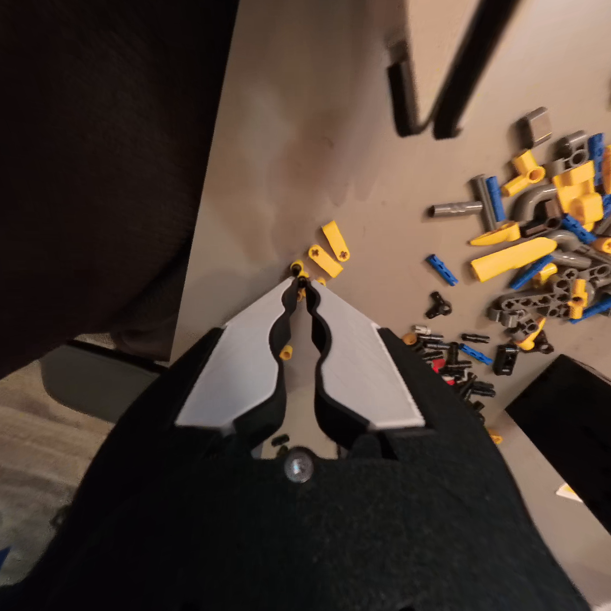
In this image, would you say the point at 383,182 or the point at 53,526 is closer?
the point at 383,182

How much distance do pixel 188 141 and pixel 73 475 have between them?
2061mm

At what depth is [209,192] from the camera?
5.80 inches

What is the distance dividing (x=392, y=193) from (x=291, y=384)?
0.485 ft

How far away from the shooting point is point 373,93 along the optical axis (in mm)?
125

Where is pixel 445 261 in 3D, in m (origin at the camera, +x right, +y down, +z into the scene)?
(0.084, -0.027, 0.154)

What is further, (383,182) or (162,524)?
(383,182)

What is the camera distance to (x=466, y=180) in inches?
5.40

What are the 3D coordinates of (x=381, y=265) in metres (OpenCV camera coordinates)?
(0.047, -0.024, 0.158)

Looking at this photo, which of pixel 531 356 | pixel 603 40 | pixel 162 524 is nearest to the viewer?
pixel 162 524

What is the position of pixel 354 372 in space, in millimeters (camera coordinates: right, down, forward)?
(15, 21, 78)

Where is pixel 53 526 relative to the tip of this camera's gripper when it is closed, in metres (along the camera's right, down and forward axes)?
(-1.463, 1.300, 1.339)

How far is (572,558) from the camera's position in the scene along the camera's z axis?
0.265 meters

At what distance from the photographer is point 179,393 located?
0.235 feet

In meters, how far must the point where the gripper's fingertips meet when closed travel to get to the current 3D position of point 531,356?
0.164

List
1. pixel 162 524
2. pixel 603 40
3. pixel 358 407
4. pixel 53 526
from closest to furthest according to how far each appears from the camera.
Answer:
pixel 162 524
pixel 358 407
pixel 603 40
pixel 53 526

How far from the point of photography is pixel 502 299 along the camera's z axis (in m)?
0.156

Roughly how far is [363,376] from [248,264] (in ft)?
0.367

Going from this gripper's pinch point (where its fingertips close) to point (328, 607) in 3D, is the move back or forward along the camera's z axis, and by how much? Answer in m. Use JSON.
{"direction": "back", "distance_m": 0.116}

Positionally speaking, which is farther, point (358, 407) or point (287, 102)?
point (287, 102)

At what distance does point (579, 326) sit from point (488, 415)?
0.087 m

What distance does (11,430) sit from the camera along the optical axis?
1.305 meters

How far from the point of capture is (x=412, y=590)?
38 millimetres

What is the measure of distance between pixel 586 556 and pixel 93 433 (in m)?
1.732

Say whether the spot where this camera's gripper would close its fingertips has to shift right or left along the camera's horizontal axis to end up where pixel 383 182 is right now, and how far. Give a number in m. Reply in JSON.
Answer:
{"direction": "right", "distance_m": 0.043}

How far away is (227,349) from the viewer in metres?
0.086

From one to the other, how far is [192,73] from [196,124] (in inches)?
0.81
